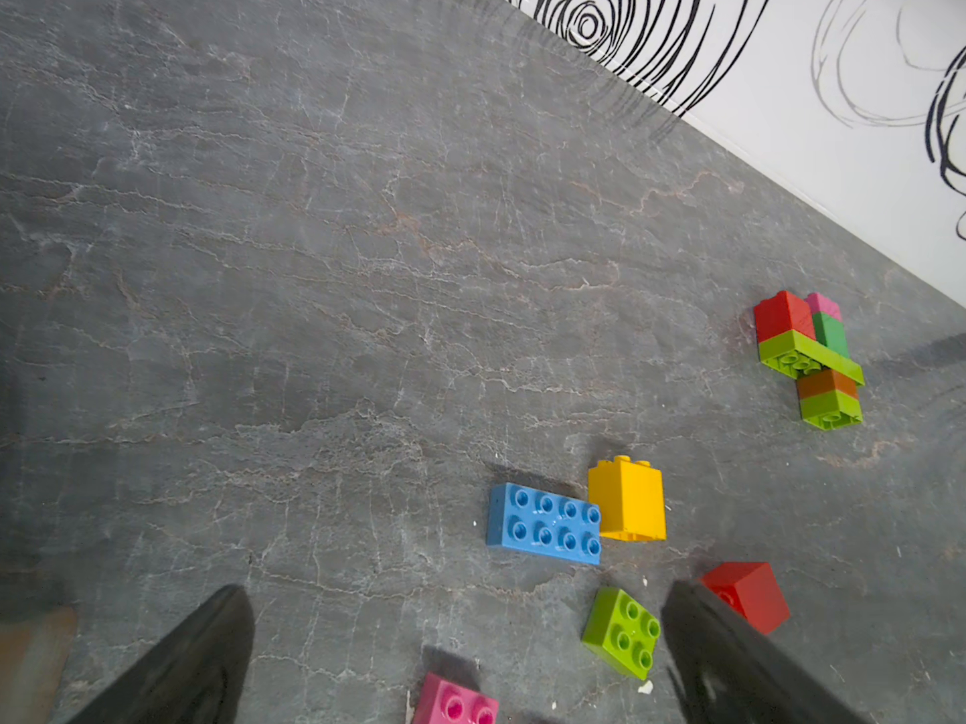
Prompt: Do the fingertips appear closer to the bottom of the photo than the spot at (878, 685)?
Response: No.

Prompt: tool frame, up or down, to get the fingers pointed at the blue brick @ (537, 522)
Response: Shift down.

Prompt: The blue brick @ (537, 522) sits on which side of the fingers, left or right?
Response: Right, no doubt.

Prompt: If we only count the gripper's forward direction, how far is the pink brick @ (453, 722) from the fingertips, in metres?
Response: It's 0.048 metres.

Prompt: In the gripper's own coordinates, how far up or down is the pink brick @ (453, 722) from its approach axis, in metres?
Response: Go 0.136 metres down.

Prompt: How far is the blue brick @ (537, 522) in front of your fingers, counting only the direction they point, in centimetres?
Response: Roughly 12.4 centimetres.

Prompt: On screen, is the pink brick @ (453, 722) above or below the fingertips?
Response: In the camera image, the pink brick @ (453, 722) is below the fingertips.

